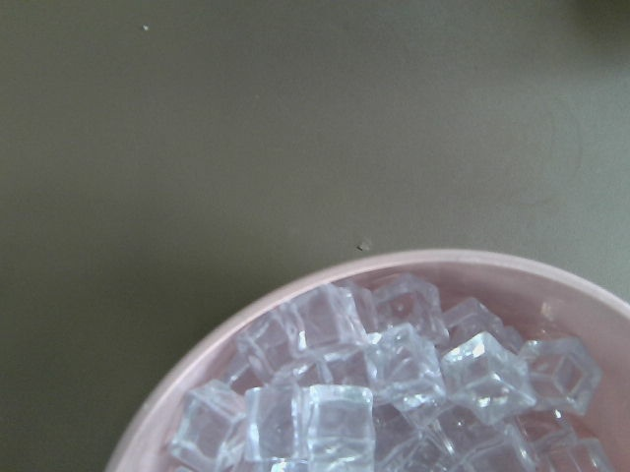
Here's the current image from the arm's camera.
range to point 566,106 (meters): 0.224
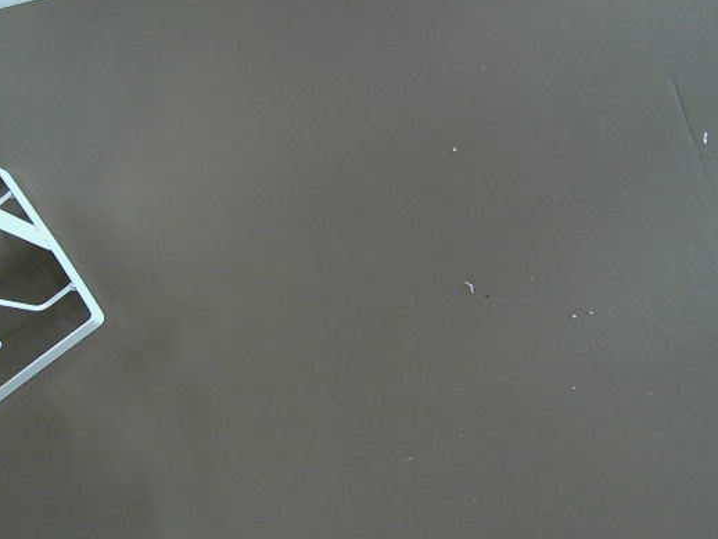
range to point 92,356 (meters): 0.397
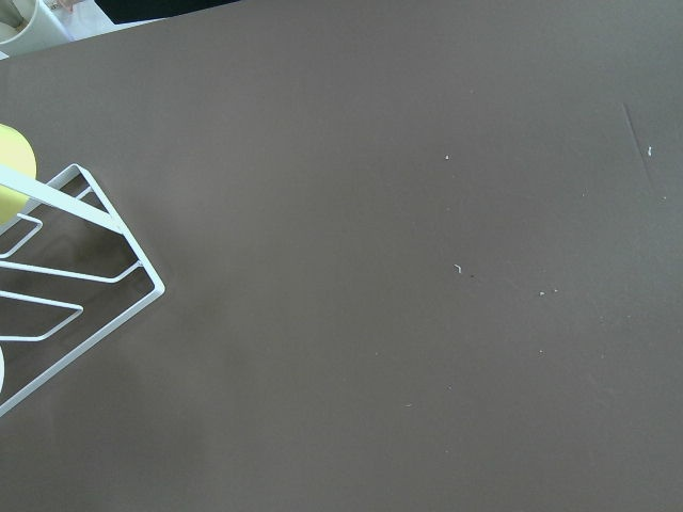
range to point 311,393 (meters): 0.364
